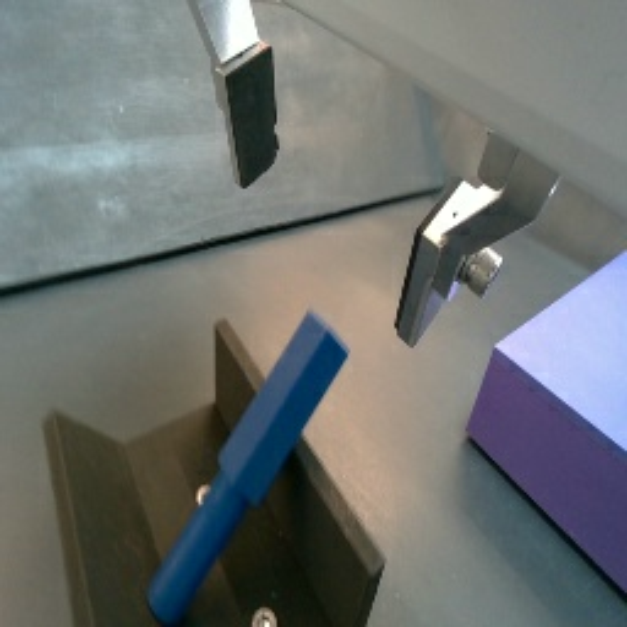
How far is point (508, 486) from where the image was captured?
0.216 m

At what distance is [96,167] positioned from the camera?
0.312 meters

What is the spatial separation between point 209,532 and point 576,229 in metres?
0.461

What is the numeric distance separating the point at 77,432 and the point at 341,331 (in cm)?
18.2

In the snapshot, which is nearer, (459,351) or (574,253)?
(459,351)

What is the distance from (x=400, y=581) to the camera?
173 mm

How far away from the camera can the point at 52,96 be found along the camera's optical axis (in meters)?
0.306

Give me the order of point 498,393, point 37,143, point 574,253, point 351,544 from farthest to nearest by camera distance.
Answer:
point 574,253
point 37,143
point 498,393
point 351,544

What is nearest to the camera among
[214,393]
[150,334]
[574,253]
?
[214,393]

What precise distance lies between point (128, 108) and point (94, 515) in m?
0.283

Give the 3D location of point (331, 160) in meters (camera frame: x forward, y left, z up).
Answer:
(0.441, -0.029, 0.132)

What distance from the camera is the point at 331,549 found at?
0.140 metres

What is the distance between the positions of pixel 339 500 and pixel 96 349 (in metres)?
0.188

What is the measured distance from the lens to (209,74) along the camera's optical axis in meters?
0.383

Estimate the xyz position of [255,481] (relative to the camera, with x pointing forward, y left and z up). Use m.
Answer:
(0.138, 0.018, -0.046)

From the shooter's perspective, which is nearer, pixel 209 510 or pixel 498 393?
pixel 209 510

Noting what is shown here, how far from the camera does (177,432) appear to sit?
203 mm

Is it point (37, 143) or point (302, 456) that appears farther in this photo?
point (37, 143)

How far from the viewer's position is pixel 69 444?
15.8cm

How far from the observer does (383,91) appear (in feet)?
1.680

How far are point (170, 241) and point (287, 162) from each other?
145 mm

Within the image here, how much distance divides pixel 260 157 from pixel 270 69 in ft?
0.089

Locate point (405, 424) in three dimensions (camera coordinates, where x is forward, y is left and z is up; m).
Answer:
(0.238, -0.062, -0.052)
